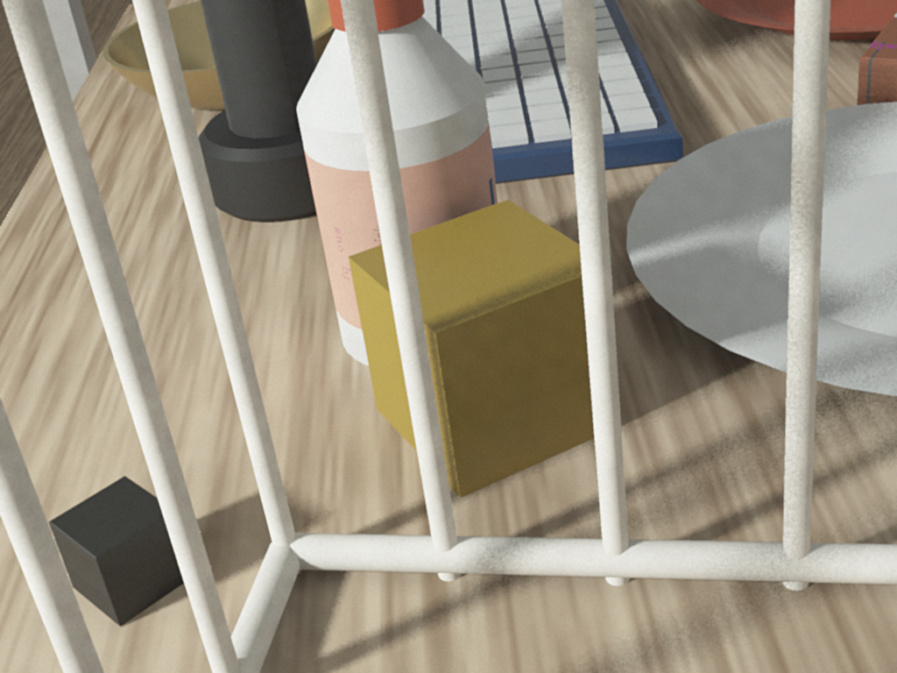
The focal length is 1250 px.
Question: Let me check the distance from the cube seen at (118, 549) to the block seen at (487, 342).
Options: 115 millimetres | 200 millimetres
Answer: 115 millimetres

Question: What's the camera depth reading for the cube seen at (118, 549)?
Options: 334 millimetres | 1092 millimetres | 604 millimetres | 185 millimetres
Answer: 334 millimetres

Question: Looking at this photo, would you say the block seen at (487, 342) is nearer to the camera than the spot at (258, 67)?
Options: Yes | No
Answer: Yes

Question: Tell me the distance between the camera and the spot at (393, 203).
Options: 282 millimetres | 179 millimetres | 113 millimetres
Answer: 282 millimetres

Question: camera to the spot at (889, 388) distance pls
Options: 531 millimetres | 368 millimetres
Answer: 368 millimetres

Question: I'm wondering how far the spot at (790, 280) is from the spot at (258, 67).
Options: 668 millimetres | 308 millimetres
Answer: 308 millimetres

